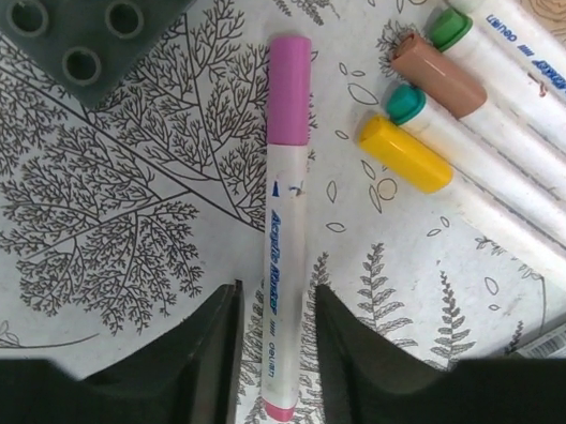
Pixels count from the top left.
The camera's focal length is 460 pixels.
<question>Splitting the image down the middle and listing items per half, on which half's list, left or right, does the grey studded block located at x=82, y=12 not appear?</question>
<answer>right</answer>
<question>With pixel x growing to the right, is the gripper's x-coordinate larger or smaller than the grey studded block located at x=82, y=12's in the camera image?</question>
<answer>larger</answer>
